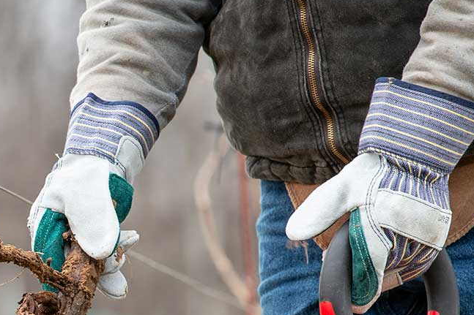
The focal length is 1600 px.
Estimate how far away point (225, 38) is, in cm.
170.5
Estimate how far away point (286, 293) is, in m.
1.715
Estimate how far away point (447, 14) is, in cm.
150.5
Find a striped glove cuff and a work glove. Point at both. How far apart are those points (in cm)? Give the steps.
Striped glove cuff: pixel (420, 126), depth ≈ 151.3 cm
Work glove: pixel (394, 186), depth ≈ 150.7 cm
Difference across the image ≈ 6.2 cm
Depth difference = 151.3 - 150.7 = 0.6 cm
Straight-line distance = √(difference across the image² + depth difference²) = √(6.2² + 0.6²) = 6.2 cm
